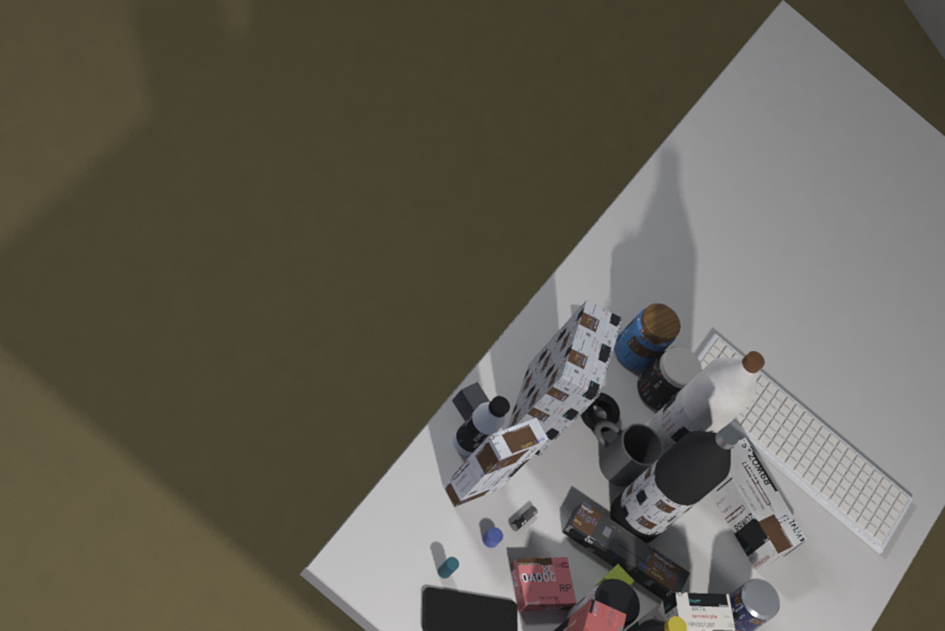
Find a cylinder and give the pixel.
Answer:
(448, 567)

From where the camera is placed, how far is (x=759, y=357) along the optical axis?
3160mm

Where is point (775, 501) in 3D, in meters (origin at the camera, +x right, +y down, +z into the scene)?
(0.481, 0.295, 3.350)

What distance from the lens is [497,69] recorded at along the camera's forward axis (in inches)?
191.51

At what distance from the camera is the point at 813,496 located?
346.5cm

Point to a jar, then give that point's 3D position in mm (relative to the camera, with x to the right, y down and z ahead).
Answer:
[647, 336], at (279, 34, 3375)

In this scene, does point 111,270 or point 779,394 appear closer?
point 779,394

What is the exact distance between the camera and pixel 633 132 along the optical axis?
16.189ft

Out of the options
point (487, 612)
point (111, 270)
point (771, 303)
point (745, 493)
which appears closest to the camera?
point (487, 612)

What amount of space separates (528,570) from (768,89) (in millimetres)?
1168

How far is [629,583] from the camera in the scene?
3.21 metres

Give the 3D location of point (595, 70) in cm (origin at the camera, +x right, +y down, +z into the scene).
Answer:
(29.0, -57.8, 498.0)

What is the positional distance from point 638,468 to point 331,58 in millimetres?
1723

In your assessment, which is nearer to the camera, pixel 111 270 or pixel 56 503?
pixel 56 503

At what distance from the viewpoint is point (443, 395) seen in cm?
438.1

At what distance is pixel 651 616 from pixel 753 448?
44.5cm

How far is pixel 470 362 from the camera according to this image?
4.45 metres

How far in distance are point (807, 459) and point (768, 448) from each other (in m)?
0.07

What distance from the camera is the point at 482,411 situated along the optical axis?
317.0 cm
